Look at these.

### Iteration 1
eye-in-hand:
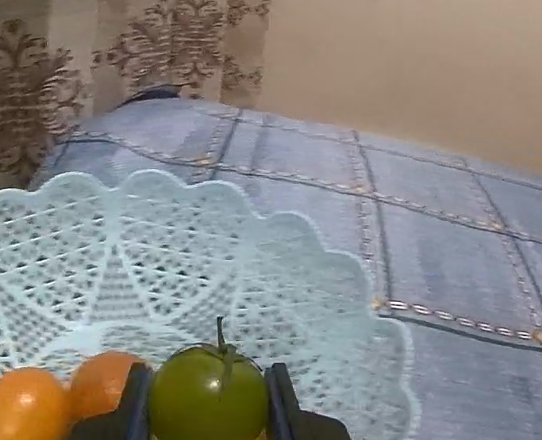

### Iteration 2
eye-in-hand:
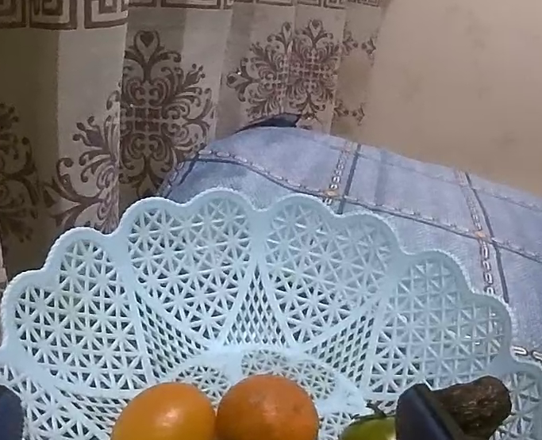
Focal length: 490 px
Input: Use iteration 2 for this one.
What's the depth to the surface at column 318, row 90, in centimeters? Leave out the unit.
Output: 70.1

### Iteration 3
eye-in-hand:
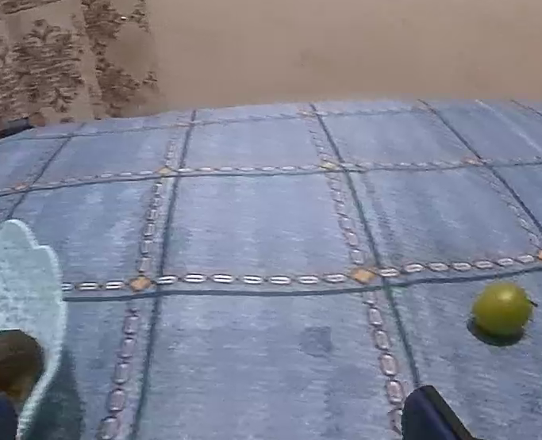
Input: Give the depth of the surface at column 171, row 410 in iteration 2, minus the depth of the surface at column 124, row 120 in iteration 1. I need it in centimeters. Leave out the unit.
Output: -26.1
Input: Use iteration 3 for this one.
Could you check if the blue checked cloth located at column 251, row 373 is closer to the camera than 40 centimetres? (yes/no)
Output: yes
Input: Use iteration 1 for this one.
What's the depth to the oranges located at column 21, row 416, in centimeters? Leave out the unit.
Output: 14.7
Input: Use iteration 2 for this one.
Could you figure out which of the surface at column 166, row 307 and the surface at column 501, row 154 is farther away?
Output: surface at column 501, row 154
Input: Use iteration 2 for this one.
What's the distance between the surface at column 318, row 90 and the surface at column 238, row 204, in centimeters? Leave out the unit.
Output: 49.4
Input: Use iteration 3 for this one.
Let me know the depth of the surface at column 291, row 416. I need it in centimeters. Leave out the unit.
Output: 19.8
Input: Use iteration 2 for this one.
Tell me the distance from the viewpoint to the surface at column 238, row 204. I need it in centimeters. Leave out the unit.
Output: 25.1
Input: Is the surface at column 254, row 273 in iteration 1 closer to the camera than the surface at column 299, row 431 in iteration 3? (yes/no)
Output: no
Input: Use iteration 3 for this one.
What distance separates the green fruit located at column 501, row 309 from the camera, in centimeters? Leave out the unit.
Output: 22.4
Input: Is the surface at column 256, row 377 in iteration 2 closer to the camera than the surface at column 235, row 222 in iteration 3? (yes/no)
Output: yes
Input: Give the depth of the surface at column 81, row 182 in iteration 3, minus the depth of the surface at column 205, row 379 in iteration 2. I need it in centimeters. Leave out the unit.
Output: 15.6
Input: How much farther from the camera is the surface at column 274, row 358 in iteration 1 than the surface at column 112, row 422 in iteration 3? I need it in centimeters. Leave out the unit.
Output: 2.9
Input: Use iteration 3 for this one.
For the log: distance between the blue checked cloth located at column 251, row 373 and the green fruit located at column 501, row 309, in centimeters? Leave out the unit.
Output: 12.8
